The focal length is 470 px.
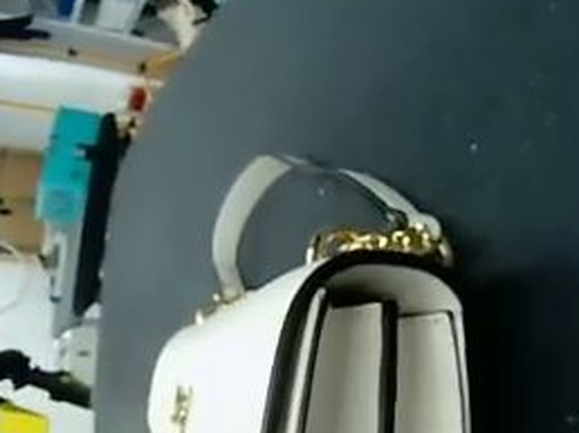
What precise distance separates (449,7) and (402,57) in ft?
0.112

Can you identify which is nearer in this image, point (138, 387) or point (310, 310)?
point (310, 310)

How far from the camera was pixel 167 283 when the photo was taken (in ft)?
1.483

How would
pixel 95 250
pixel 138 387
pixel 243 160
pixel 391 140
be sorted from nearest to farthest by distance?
pixel 391 140 → pixel 243 160 → pixel 138 387 → pixel 95 250

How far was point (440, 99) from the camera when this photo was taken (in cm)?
18.5

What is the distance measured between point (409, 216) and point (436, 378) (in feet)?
0.224

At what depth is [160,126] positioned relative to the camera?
643 mm

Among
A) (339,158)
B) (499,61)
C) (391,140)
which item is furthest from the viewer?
(339,158)

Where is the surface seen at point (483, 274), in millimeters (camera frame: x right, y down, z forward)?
(64, 16, 147)

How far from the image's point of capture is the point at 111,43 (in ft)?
11.168

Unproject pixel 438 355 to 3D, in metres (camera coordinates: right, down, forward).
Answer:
(0.042, 0.037, 0.123)

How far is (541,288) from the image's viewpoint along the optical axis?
12.7cm

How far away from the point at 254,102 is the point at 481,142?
0.221 m

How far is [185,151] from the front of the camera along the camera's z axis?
49.4 cm

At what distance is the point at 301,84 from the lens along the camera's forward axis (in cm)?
29.4

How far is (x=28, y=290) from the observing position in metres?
2.714

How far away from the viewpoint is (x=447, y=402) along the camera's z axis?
11.7 cm

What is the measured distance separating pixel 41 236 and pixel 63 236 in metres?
1.477

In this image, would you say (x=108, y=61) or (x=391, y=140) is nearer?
(x=391, y=140)

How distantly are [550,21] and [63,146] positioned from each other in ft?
5.123

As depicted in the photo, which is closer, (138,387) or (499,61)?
(499,61)

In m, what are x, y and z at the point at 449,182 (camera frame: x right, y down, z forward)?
(0.059, -0.015, 0.171)

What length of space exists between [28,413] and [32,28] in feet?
11.877
